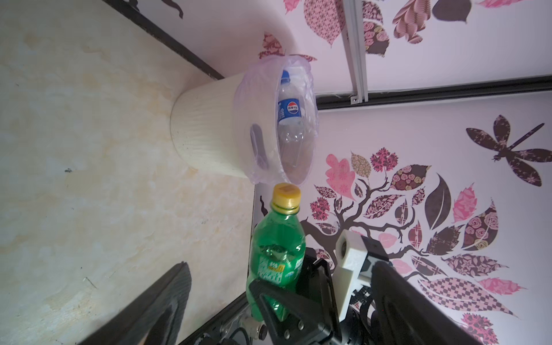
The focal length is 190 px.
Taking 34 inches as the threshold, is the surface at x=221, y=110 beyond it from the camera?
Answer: no
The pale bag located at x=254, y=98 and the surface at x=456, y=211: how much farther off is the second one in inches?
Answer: 9.6 inches
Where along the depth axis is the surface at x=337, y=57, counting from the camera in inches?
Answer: 21.7 inches
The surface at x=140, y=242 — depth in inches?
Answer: 16.5 inches
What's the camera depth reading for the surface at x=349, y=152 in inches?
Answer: 29.2 inches
